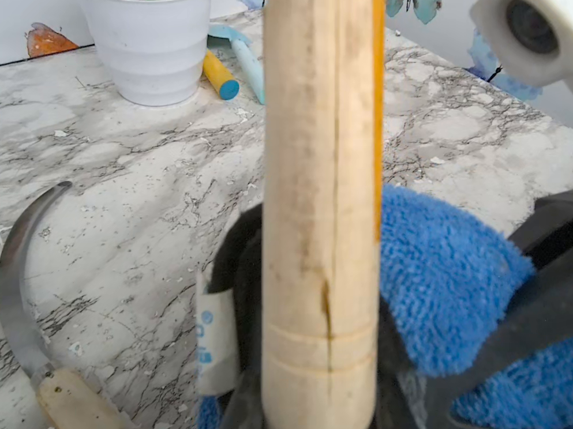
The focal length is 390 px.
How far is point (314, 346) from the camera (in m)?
0.059
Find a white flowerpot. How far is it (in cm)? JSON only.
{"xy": [149, 36], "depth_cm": 35.5}
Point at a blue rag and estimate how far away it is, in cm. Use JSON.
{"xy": [453, 275], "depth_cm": 8.7}
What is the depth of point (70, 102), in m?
0.410
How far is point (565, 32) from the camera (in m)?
0.083
